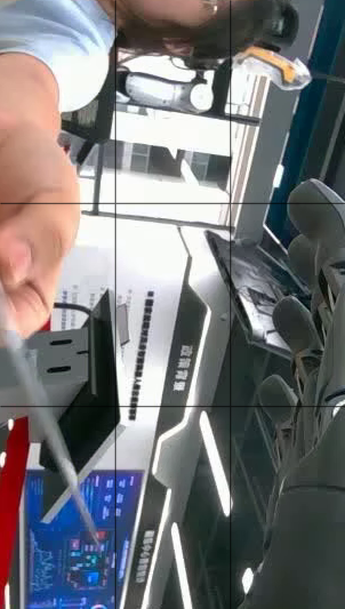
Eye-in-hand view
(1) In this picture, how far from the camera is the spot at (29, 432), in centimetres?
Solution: 104.7 cm
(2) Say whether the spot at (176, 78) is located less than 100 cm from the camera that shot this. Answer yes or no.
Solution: no
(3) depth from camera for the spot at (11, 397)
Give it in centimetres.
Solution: 101.8 cm
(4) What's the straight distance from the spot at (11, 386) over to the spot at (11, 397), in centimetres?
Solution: 2.5 cm
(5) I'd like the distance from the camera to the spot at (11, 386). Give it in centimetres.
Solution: 100.8 cm
